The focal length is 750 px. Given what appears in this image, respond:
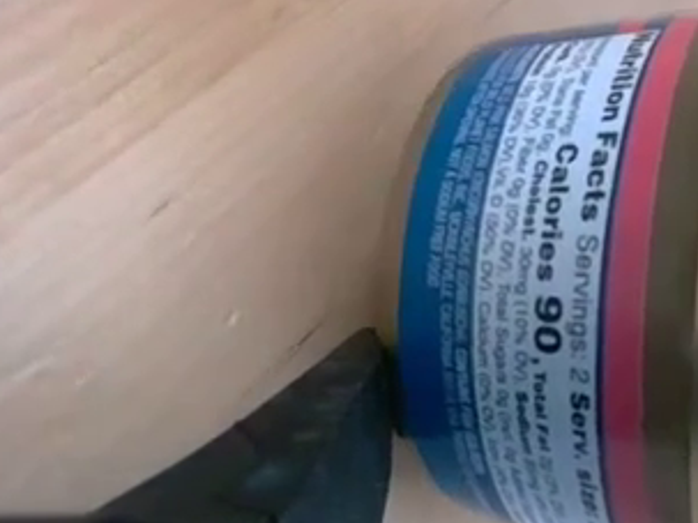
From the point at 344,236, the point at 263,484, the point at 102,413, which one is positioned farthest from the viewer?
the point at 344,236

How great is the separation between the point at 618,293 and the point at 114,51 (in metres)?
0.063

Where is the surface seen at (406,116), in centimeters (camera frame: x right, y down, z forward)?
(0.9, -2.2, 11.3)

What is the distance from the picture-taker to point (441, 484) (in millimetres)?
114

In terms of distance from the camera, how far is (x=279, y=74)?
0.328ft

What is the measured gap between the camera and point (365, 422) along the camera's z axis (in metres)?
0.086

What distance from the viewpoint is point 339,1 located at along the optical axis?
0.347 ft

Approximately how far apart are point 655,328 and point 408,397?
0.122 ft

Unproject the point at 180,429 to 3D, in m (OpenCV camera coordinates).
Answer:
(-0.019, 0.019, 0.091)

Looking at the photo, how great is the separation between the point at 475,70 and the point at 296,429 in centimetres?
6.3

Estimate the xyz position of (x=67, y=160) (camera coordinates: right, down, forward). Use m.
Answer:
(-0.029, -0.011, 0.084)

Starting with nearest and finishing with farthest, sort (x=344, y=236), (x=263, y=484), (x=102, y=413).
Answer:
(x=263, y=484) → (x=102, y=413) → (x=344, y=236)

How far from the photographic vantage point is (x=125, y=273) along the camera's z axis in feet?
0.287

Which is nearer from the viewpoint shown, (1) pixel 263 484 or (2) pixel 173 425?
(1) pixel 263 484

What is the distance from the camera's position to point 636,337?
0.083 metres

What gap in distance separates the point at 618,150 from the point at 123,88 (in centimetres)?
5.7

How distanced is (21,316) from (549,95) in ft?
0.222

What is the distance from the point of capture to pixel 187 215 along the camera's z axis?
0.092 metres

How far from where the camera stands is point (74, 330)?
0.276 feet

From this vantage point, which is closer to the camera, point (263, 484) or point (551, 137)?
point (263, 484)

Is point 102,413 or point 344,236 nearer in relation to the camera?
point 102,413

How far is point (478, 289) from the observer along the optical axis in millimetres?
95

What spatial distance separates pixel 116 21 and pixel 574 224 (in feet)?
0.187
